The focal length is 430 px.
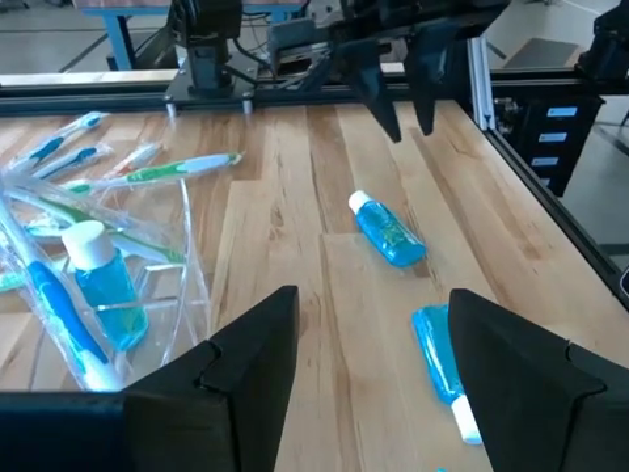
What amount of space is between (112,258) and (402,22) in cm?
26.3

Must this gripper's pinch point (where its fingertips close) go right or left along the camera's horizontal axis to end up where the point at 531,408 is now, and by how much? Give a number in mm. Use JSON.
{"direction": "right", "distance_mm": 20}

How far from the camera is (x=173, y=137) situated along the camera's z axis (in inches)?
21.92

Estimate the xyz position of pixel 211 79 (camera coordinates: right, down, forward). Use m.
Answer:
(-0.144, -0.220, 0.605)

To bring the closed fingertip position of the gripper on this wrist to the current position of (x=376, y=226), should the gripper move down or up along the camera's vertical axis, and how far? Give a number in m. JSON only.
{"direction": "up", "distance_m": 0.029}

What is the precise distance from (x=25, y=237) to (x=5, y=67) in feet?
12.68

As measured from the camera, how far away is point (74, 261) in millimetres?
253

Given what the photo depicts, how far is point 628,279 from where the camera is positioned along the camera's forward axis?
299mm

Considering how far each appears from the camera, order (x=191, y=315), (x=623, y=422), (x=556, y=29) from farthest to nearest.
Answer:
(x=556, y=29), (x=191, y=315), (x=623, y=422)

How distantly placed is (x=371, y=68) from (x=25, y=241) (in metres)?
0.25

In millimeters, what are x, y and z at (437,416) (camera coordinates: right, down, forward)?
(75, 110, 253)

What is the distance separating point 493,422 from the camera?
8.0 cm

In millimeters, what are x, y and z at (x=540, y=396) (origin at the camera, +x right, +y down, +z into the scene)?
(36, 25, 65)

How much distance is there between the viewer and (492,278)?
342 millimetres

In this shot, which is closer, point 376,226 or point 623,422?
point 623,422

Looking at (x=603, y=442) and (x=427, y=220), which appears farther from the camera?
(x=427, y=220)

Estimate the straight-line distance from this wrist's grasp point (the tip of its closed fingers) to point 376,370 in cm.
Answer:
18.7

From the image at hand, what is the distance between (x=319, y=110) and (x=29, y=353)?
455 mm

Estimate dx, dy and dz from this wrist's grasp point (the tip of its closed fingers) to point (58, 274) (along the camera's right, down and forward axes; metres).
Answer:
(-0.141, -0.001, 0.105)

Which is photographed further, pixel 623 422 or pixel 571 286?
pixel 571 286

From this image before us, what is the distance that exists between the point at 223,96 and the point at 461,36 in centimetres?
35.8

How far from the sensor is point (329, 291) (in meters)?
0.34

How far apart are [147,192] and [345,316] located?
264 millimetres

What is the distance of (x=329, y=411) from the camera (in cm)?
25.9

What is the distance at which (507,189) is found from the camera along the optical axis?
17.21 inches

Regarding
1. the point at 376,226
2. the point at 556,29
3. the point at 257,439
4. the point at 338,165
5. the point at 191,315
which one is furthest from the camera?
the point at 556,29

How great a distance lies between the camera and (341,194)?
17.46 inches
